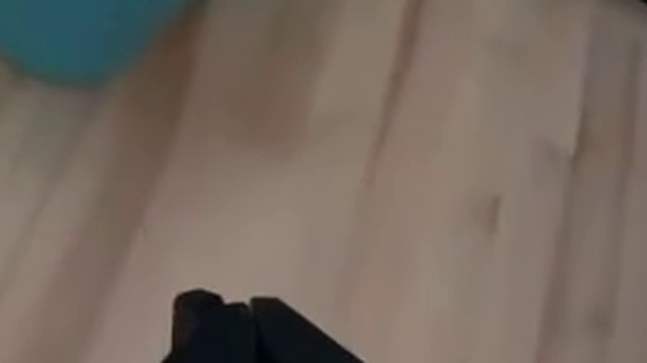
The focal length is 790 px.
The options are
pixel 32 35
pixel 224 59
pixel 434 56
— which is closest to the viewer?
pixel 32 35

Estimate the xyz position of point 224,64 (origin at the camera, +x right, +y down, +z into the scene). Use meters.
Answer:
(-0.059, -0.068, 0.454)

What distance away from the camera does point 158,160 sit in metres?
0.41

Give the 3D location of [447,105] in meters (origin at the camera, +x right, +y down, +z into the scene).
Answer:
(0.075, -0.048, 0.518)

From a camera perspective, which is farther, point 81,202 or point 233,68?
point 233,68

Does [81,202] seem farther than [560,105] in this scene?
No

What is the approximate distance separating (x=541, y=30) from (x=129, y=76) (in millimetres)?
302

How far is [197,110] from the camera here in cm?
43.6

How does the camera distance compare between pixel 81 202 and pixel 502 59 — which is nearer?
pixel 81 202

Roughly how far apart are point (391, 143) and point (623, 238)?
0.17 metres

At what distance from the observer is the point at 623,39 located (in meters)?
0.61

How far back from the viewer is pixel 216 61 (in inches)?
17.81

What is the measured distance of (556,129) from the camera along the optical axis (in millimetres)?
552

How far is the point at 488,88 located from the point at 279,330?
465mm

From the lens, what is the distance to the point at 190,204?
41.4 cm

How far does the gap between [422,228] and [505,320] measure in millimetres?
72

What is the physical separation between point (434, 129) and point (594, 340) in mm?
160

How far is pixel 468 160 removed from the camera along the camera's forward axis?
1.671 ft

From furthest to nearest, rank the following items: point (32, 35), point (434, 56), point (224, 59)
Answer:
point (434, 56), point (224, 59), point (32, 35)

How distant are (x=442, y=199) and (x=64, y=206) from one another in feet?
0.74

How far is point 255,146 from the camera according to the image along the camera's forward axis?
17.52 inches

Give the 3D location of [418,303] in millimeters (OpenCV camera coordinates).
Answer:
(51, 70, 458)

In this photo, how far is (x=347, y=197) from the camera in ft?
1.51
